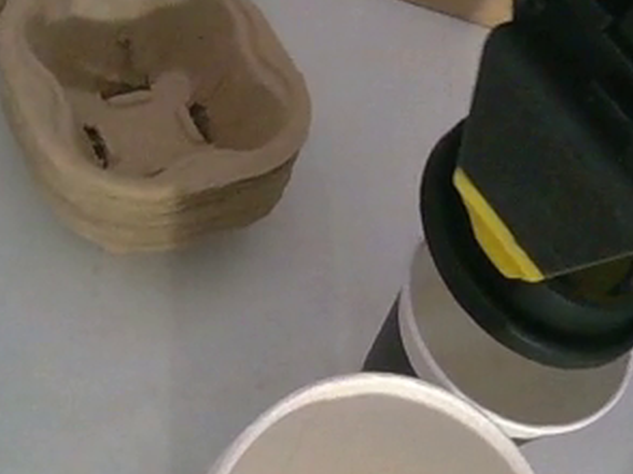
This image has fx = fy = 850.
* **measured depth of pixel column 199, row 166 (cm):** 32.1
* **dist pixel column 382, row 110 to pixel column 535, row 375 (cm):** 23.4
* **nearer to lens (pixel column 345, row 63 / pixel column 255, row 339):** pixel column 255, row 339
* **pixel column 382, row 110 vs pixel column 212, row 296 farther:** pixel column 382, row 110
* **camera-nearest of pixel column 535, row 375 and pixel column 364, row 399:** pixel column 364, row 399
